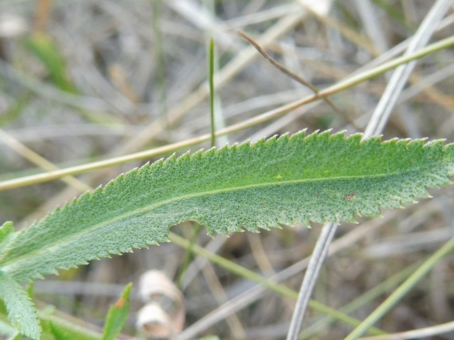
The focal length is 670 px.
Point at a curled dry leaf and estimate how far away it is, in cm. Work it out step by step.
Position in the image: (155, 308)
Edges: (154, 270), (165, 338)
Size in the image = √((165 − 154)² + (338 − 270)²) = 69 px
Physical size ≈ 1.0 cm
Depth = focal length × physical size / size in the image = 670 × 1.0 / 69 = 9.7 cm
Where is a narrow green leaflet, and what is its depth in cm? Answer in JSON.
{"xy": [237, 193], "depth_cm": 7.0}
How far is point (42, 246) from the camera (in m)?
0.072
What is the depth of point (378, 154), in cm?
6.7
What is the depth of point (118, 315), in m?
0.076
